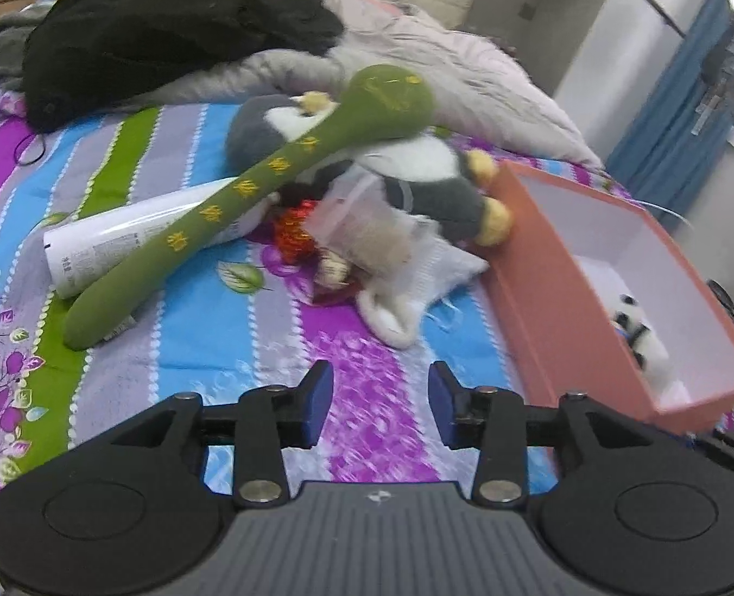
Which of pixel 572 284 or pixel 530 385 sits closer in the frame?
pixel 572 284

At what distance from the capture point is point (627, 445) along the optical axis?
0.07 metres

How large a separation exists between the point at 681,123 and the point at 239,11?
2.36 meters

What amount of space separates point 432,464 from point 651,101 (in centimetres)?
255.3

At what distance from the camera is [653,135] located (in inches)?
72.49

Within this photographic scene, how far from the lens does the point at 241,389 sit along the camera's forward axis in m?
0.28

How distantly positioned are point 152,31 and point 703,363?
85.5 centimetres

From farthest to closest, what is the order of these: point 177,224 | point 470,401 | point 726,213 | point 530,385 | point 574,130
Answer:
point 726,213 → point 574,130 → point 530,385 → point 177,224 → point 470,401

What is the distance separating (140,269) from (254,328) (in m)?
0.10

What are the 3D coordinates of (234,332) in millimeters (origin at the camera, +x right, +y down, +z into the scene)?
(-106, 28, 313)

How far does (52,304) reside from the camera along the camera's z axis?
10.43 inches

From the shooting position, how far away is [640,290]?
0.54m

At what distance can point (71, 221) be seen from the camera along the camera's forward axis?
0.30 metres

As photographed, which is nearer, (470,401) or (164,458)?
(164,458)

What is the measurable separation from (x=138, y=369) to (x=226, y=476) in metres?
0.10

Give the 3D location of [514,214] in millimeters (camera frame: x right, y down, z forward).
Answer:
(159, -89, 412)

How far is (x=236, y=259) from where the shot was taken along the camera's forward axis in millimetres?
360

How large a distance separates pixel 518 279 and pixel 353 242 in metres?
0.18

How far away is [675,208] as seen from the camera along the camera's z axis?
1.83 metres

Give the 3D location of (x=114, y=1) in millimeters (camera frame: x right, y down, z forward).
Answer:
(-359, -403, 366)

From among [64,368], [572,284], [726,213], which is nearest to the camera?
[64,368]

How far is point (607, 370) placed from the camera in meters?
0.28

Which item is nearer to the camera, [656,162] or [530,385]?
[530,385]
